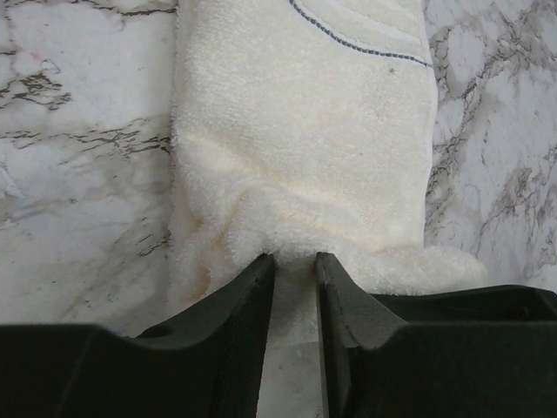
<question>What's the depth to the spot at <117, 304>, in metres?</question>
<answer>0.132 m.</answer>
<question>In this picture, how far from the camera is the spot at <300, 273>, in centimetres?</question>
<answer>15.2 cm.</answer>
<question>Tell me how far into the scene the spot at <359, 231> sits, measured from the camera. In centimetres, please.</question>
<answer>18.1 cm.</answer>
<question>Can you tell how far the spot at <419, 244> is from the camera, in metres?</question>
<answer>0.212 m.</answer>
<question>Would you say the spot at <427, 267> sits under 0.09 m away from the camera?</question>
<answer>No.</answer>
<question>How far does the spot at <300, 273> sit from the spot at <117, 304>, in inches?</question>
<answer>2.6 in.</answer>
